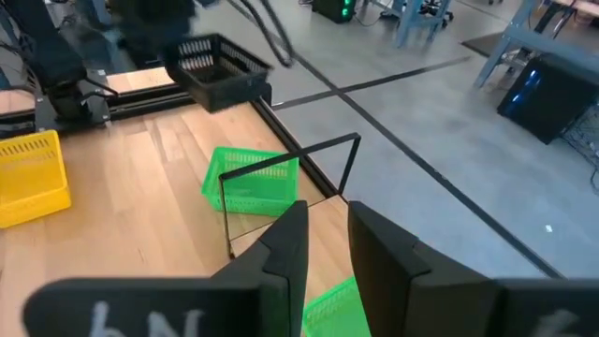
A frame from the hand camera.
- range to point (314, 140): 6 feet.
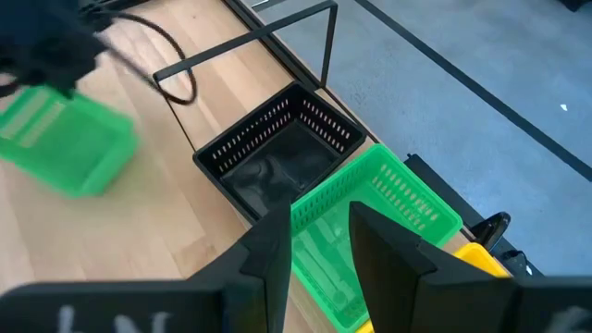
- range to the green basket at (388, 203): 1 foot.
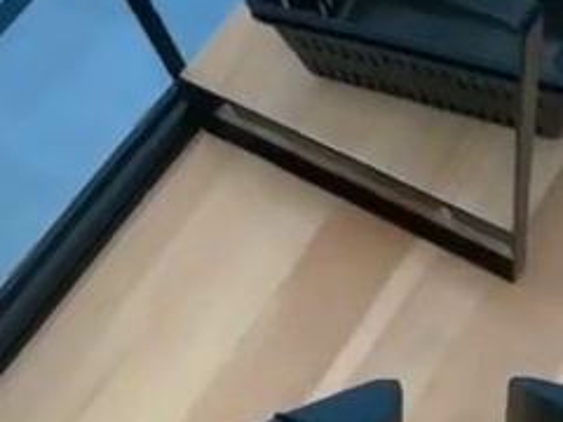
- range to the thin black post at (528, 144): 1 foot.
